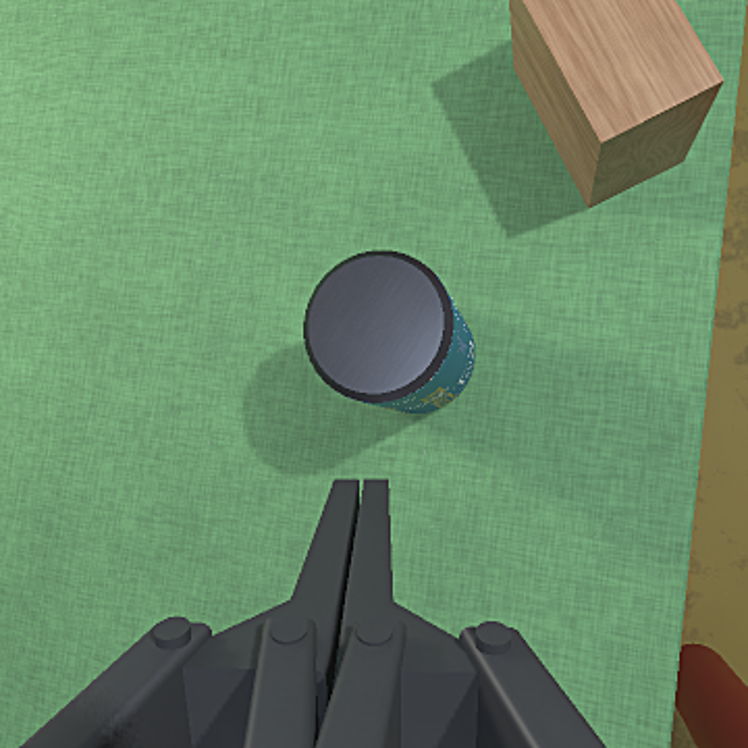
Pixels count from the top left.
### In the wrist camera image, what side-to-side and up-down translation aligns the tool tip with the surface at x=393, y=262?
Approximately 0.1 cm right and 2.7 cm up.

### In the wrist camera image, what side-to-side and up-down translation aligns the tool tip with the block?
Approximately 10.7 cm right and 10.8 cm up.

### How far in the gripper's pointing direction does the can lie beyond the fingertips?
About 17.9 cm along the axis.

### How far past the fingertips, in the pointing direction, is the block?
22.8 cm along the approach axis.

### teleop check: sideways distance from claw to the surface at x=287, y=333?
7.3 cm left, more or less.

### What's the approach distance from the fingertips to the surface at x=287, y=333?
30.3 cm.

